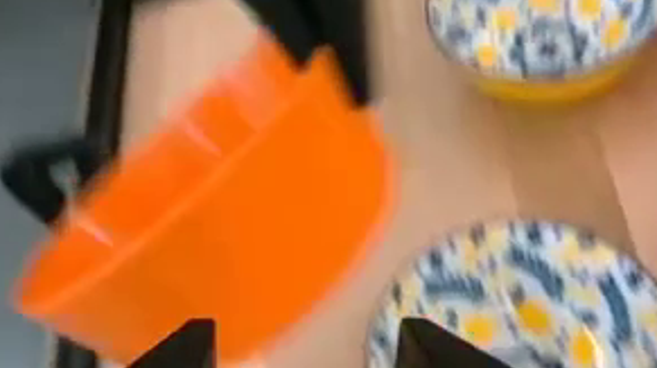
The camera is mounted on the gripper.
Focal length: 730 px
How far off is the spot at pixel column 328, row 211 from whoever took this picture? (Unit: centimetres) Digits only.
17.1

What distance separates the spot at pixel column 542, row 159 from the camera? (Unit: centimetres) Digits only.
40.9

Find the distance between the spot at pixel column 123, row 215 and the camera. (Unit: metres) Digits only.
0.239

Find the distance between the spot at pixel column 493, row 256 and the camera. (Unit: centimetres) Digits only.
33.9

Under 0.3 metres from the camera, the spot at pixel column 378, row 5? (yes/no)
no

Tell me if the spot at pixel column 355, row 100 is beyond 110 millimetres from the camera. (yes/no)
yes

